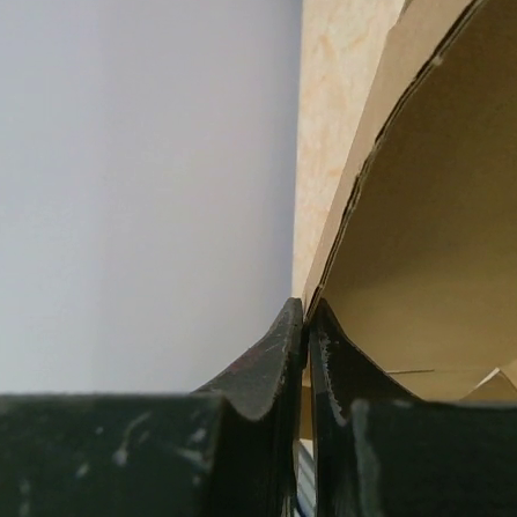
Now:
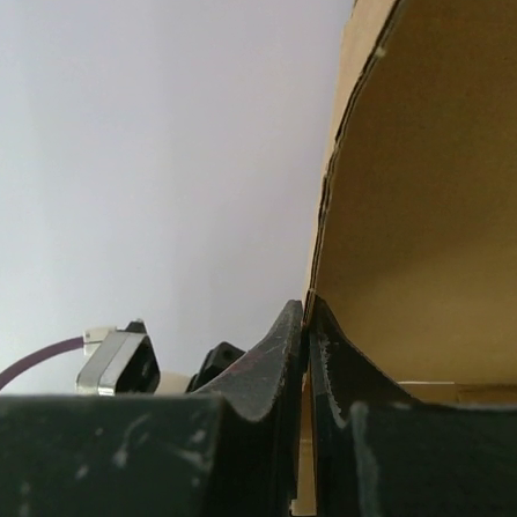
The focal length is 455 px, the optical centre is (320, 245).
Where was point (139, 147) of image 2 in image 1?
[67, 219]
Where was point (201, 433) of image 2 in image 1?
on the gripper
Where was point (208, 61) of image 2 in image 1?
[146, 139]
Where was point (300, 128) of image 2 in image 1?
[233, 204]
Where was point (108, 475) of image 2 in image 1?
on the gripper
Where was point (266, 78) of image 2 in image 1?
[202, 156]
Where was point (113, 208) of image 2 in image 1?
[31, 284]
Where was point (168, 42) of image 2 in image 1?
[106, 119]
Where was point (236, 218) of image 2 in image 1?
[168, 292]
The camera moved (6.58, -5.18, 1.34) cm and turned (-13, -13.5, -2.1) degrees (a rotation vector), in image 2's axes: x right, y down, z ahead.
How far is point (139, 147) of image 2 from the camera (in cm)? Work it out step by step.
In image 1: (67, 219)
Lens distortion: small
Without the rotation = (67, 219) rotated by (13, 13.5, 2.1) degrees = (189, 112)
Shift in x = 189 - 139 = 50 px
Pixels from centre = 189 - 320 = -131 px
Depth = (focal length * move right - pixels from centre * move ahead) / shift = (455 * 6.58 - (-131) * 1.34) / 50 = (2993.9 - (-175.54)) / 50 = 3169.44 / 50 = 63.4 cm
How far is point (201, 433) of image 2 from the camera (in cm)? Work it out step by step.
In image 1: it moves with the camera, so can't triangulate
Estimated depth: about 3.2 cm
